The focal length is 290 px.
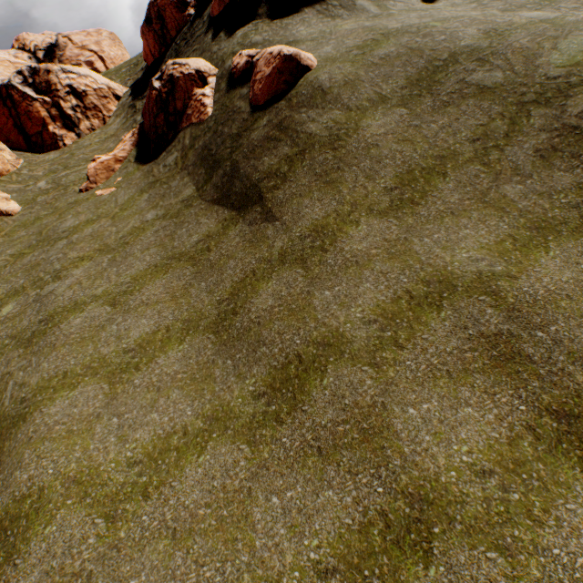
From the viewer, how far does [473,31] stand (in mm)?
11023

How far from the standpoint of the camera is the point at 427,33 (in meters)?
11.6

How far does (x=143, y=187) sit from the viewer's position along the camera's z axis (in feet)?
48.3

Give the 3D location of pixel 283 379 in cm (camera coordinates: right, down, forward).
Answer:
(-17, 198, 658)

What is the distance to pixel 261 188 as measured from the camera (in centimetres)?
1019

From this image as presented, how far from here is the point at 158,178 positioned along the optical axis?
48.2 ft

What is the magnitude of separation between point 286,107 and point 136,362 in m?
10.5

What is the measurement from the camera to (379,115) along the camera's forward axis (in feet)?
33.2

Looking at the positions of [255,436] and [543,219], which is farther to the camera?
[543,219]

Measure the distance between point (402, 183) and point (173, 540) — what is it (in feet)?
33.2

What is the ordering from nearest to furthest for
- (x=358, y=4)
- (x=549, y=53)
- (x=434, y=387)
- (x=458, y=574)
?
1. (x=458, y=574)
2. (x=434, y=387)
3. (x=549, y=53)
4. (x=358, y=4)

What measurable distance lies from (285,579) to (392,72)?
14.8 meters

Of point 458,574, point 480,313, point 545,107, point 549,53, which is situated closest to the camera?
point 458,574

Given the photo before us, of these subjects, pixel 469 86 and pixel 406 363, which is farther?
pixel 469 86

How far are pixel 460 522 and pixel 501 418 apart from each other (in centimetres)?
194

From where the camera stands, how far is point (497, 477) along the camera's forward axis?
4.81 m

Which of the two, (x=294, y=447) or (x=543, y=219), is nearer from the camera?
(x=294, y=447)

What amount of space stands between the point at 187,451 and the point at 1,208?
1976 centimetres

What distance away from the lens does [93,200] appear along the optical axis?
626 inches

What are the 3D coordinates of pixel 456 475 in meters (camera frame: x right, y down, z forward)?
(2.75, 3.06, 4.84)

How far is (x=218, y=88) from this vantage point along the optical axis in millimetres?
14812

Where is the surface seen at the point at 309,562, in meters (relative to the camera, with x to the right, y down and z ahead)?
(0.29, 4.38, 4.71)

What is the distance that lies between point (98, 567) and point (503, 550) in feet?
21.9
